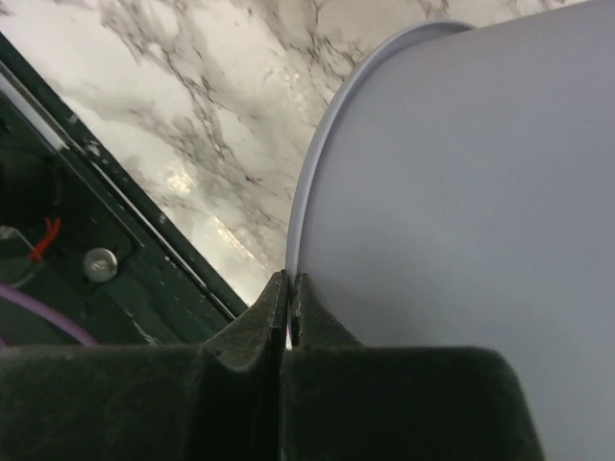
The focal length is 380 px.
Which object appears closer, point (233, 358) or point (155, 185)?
point (233, 358)

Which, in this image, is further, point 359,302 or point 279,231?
point 279,231

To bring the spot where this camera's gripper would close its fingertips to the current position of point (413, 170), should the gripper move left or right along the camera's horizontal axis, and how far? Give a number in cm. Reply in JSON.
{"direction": "right", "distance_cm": 4.4}

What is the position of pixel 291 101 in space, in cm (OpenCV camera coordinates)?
(-1.6, -10.9, 31.0)

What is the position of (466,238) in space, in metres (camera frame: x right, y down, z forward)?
(0.055, 0.002, 0.132)

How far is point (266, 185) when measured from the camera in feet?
1.04

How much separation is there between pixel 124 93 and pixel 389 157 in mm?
276

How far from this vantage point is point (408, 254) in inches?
5.31

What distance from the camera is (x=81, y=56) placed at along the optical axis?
320mm

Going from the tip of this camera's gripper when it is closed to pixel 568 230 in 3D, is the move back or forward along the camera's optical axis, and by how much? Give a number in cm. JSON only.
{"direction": "back", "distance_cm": 2.3}

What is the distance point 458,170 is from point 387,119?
0.03m

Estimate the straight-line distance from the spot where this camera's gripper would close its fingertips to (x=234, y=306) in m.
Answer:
0.19

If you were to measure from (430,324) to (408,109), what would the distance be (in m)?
0.08

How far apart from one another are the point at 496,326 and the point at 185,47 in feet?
1.03

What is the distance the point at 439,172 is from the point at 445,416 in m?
0.12

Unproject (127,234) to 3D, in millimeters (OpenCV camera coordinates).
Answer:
(-158, 1, 323)

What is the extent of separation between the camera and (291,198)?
31.5cm

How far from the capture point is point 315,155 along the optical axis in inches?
5.55

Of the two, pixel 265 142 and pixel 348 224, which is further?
pixel 265 142

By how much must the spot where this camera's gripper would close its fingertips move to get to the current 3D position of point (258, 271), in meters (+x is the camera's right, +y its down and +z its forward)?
(-0.039, 0.013, 0.172)

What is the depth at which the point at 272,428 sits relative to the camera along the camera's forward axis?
2.61 inches

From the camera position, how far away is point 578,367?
12.9 cm

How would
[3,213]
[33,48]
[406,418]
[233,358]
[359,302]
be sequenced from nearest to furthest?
[406,418], [233,358], [359,302], [3,213], [33,48]

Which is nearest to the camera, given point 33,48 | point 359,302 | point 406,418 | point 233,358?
point 406,418

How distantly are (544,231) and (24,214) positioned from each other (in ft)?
1.15

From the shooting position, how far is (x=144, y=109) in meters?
0.32

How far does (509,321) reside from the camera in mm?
129
